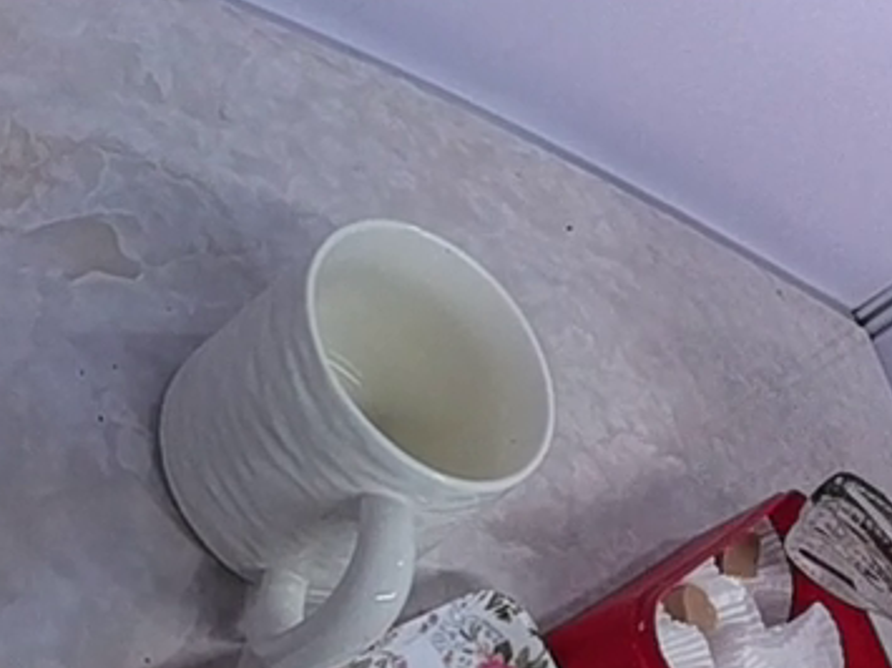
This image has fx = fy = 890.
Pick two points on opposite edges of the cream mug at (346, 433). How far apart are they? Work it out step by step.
Actual span ≈ 12.2 cm
Opposite edges: (221, 559), (496, 284)
Apparent span = √((496 − 221)² + (559 − 284)²) = 389 px
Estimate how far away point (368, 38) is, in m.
0.513
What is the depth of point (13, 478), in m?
0.248
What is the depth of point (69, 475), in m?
0.259
